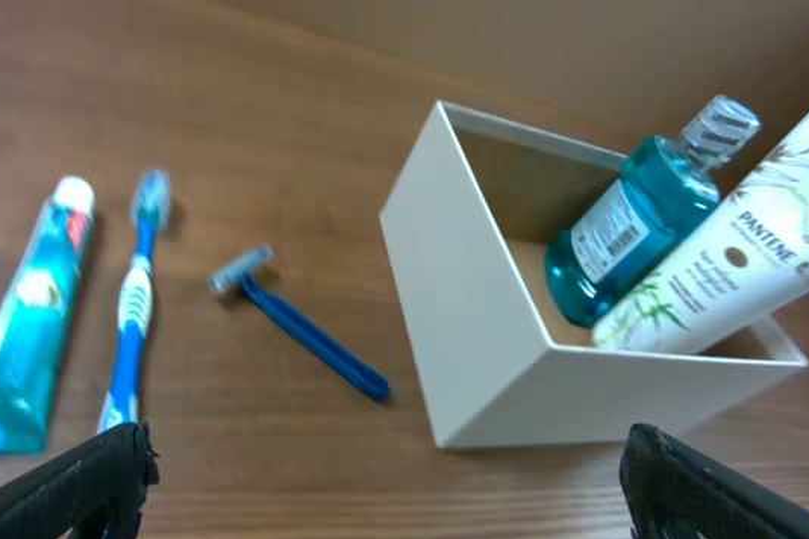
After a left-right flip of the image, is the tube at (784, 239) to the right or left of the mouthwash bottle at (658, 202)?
Left.
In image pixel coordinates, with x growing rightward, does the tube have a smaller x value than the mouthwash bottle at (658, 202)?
No.
